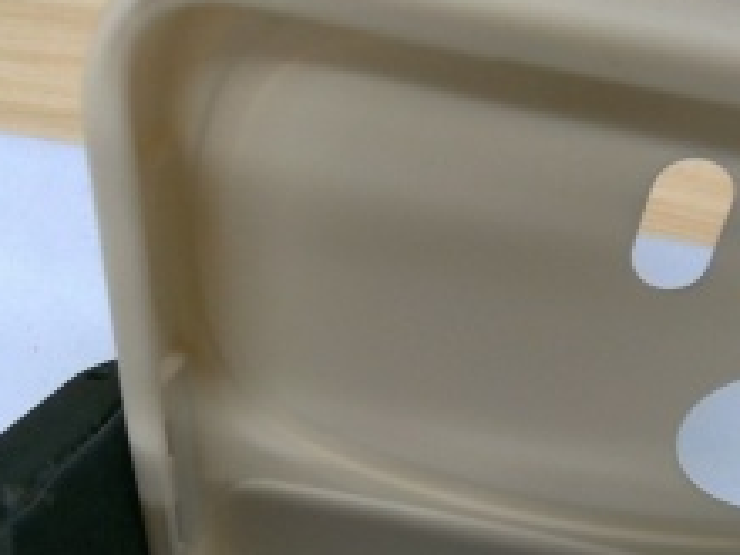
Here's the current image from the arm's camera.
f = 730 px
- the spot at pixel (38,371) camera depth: 20.1 centimeters
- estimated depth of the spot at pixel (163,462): 7.4 centimeters
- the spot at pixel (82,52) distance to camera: 27.9 centimeters
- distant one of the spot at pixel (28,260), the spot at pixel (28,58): the spot at pixel (28,58)
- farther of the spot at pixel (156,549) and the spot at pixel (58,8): the spot at pixel (58,8)
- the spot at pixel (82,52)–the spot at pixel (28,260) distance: 9.8 centimeters
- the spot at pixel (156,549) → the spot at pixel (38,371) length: 13.7 centimeters
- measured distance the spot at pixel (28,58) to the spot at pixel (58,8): 2.8 centimeters
